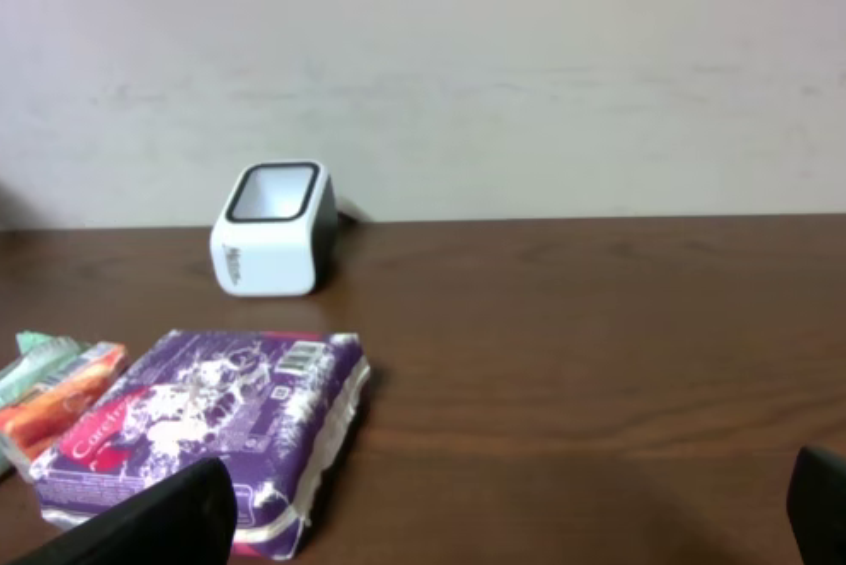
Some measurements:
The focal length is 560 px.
### What's the approach distance from the fingertips to the scanner in centimetres? Number only.
36.9

### Is the pack still farther away than 7 cm along the line the tool tip is pointing? Reply YES or NO.
YES

### The scanner sideways from the fingers: how far in centimetres? Number only. Count right as positive.
-18.8

### Is the gripper currently to the right of the pack, so that it must move left? Reply YES or NO.
YES

